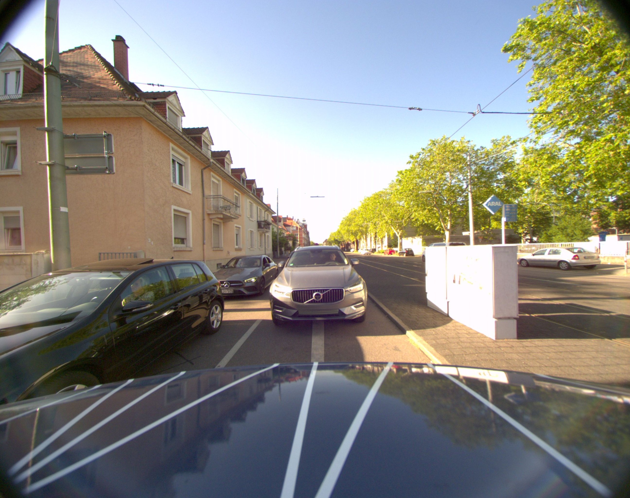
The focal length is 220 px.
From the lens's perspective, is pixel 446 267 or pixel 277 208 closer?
pixel 446 267

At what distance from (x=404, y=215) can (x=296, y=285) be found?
40420 millimetres

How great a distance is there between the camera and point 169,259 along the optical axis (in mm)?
10832

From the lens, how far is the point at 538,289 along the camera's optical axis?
743 centimetres

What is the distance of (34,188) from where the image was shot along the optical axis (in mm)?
9186

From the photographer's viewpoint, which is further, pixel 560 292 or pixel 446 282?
pixel 560 292

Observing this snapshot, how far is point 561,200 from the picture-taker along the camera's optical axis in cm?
3879

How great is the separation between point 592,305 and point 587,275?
1047 centimetres

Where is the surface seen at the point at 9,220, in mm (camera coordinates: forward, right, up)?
(9451, -13102, 1318)

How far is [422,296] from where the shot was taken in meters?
6.89

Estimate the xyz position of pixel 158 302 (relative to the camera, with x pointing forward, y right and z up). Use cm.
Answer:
(308, -219, -70)

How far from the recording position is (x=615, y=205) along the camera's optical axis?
42.8 meters

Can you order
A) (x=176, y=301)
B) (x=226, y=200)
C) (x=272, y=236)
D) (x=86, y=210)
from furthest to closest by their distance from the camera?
(x=272, y=236)
(x=226, y=200)
(x=86, y=210)
(x=176, y=301)

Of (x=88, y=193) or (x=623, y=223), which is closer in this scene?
(x=88, y=193)

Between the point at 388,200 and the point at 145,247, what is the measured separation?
43.1m

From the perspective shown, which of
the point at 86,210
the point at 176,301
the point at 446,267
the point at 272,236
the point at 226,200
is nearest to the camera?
the point at 176,301

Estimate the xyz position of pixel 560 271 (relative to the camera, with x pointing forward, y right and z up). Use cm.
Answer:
(1392, 1536, -128)

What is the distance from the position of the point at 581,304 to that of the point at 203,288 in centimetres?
893

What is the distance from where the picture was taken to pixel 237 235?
68.1ft

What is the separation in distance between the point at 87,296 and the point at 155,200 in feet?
30.2

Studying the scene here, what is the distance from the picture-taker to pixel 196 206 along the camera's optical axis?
1332cm

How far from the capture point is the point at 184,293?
13.1ft

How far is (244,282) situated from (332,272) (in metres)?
3.43
